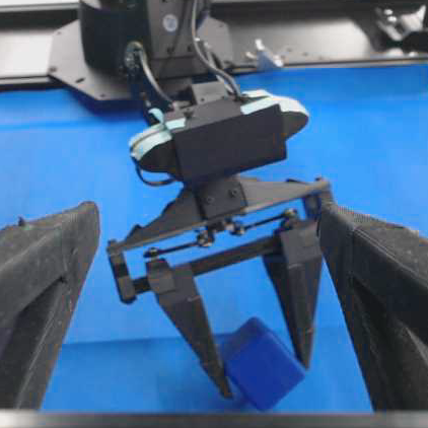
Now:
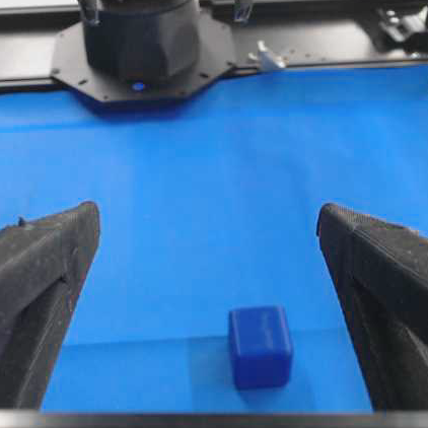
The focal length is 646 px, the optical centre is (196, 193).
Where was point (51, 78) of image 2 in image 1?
[48, 76]
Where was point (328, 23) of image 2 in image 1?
[325, 22]
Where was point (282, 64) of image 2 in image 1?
[280, 63]
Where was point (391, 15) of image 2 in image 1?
[389, 14]
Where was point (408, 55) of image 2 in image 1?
[405, 54]
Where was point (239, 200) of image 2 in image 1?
hidden
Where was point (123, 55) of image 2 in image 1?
[120, 53]
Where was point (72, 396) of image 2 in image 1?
[69, 395]
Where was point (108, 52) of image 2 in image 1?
[105, 50]
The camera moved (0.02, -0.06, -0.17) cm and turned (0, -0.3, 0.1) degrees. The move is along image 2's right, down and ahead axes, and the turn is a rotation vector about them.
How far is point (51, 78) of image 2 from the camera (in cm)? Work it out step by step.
In image 1: (48, 76)
Lens distortion: small
Without the rotation = (48, 76) rotated by (0, 0.3, -0.1) degrees = (51, 76)
Disparity in y = 76 − 78 = -2 px, too small to triangulate
Estimated depth ≈ 69.3 cm
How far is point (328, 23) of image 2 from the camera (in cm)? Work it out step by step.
In image 1: (325, 22)
Lens distortion: small
Without the rotation = (325, 22) rotated by (0, 0.3, -0.1) degrees = (328, 22)
Disparity in y = 22 − 23 = -1 px, too small to triangulate
Estimated depth ≈ 80.9 cm
